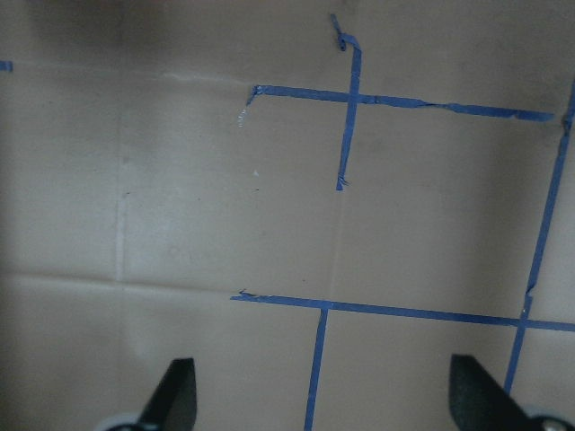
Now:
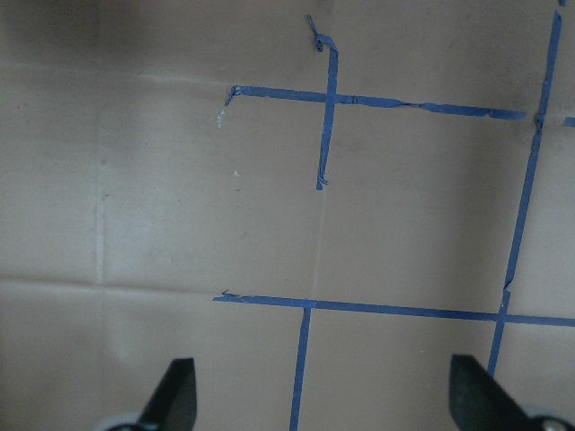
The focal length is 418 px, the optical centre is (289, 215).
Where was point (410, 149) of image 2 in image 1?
[432, 150]
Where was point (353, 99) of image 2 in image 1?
[376, 99]
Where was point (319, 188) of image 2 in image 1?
[339, 188]
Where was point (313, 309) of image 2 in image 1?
[330, 310]
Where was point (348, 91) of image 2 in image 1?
[370, 90]
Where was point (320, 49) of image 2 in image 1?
[343, 49]
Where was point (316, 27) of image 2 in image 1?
[340, 26]
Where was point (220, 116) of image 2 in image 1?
[241, 115]
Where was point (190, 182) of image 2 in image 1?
[210, 181]
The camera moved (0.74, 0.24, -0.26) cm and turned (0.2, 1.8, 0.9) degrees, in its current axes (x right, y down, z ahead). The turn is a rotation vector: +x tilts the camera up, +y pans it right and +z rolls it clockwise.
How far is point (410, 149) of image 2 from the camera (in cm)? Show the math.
In image 1: (432, 150)
Lens distortion: small
Without the rotation = (432, 150) rotated by (-0.2, -1.8, -0.9) degrees = (416, 150)
Disparity in x = 416 - 410 = 6 px, too small to triangulate
Depth ~ 47.1 cm
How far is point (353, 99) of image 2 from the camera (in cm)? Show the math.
In image 1: (376, 99)
Lens distortion: small
Without the rotation = (376, 99) rotated by (-0.2, -1.8, -0.9) degrees = (361, 100)
Disparity in x = 361 - 353 = 8 px, too small to triangulate
Depth ~ 45.9 cm
